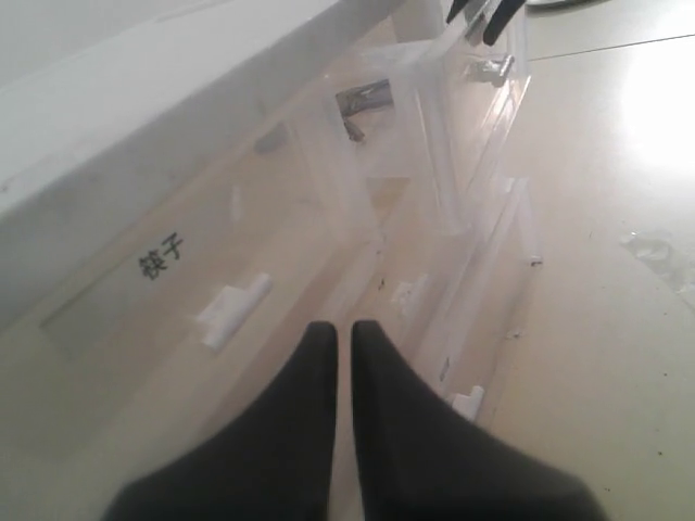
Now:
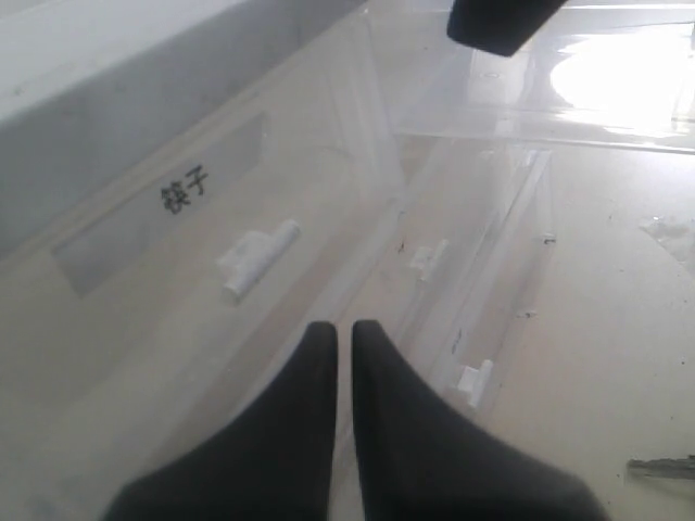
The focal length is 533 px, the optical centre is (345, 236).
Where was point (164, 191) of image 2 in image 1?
[142, 260]
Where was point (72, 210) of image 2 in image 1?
[58, 288]
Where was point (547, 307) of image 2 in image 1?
[535, 328]
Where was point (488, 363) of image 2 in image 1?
[478, 389]
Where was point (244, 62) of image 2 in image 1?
[209, 139]
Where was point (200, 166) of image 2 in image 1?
[175, 234]
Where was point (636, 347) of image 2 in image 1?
[621, 362]
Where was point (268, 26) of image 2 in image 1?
[229, 105]
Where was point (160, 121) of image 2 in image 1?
[133, 200]
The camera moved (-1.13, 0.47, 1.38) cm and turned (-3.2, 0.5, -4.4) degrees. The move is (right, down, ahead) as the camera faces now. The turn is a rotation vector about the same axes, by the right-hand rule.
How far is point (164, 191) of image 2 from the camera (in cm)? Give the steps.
Same point in image 1: (142, 260)
Lens distortion: small
Corrected for the turn = (142, 260) rotated by (3.2, -0.5, 4.4) degrees = (137, 214)
Disparity in x = 137 - 164 = -27 px
Pixels from centre = 137 - 345 = -208 px
Depth = (focal length * move right - pixels from centre * move ahead) / disparity = (533 * (-1.13) - (-208) * 1.38) / (-27) = (-602.29 - (-287.04)) / (-27) = -315.25 / (-27) = 11.7 cm
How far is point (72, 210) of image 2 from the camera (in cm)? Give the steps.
Same point in image 1: (58, 288)
Lens distortion: small
Corrected for the turn = (58, 288) rotated by (3.2, -0.5, 4.4) degrees = (51, 236)
Disparity in y = 236 - 210 = 26 px
Pixels from centre = 236 - 236 = 0 px
Depth = (focal length * move down - pixels from centre * move ahead) / disparity = (533 * 0.47 - 0 * 1.38) / 26 = (250.51 - 0) / 26 = 250.51 / 26 = 9.6 cm
